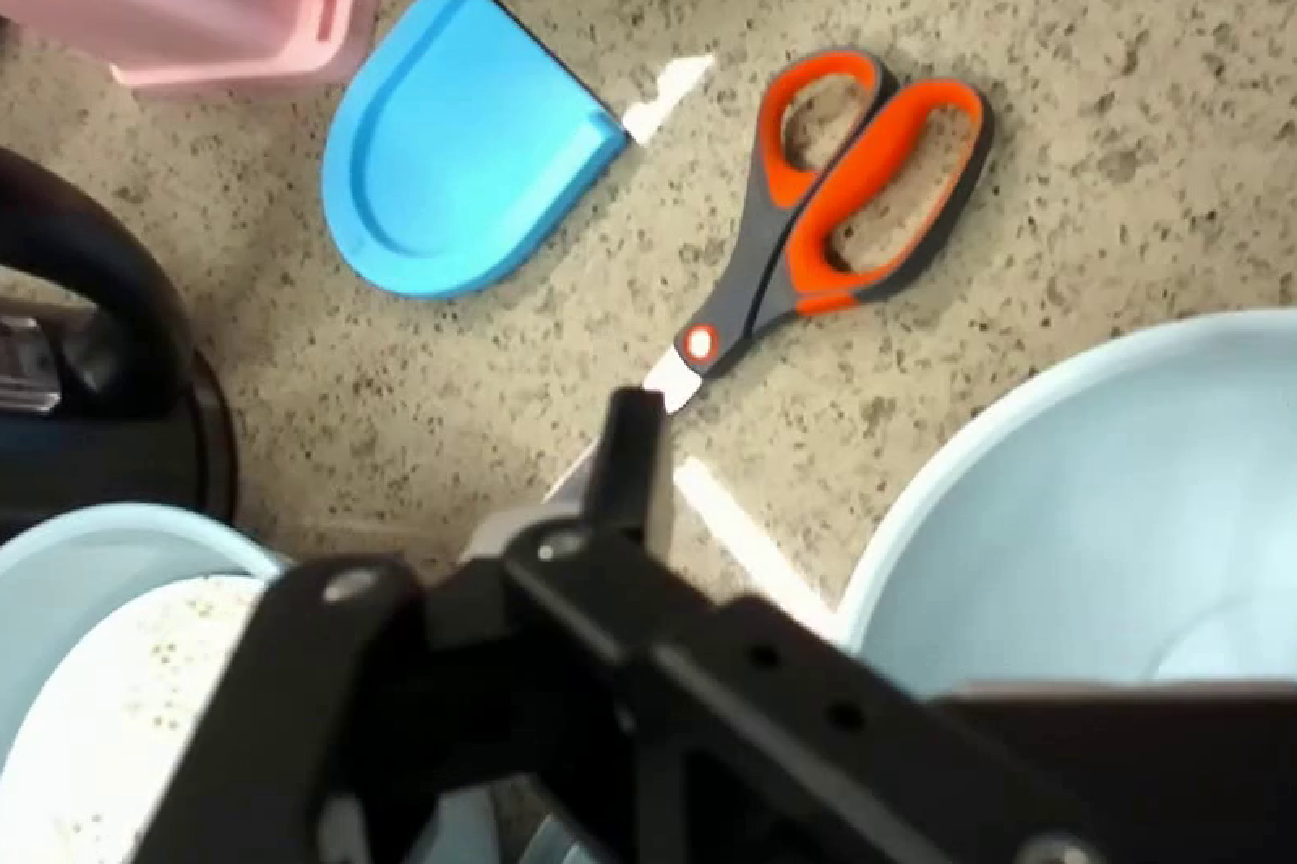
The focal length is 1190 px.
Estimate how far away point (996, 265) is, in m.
0.335
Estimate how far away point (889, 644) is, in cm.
25.5
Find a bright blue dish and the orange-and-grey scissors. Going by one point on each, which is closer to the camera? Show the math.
Bright blue dish: pixel (479, 140), depth ≈ 41.6 cm
Orange-and-grey scissors: pixel (788, 278), depth ≈ 34.7 cm
Comparison: 34.7 < 41.6
Closer to the camera: orange-and-grey scissors
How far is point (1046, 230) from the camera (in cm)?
33.1
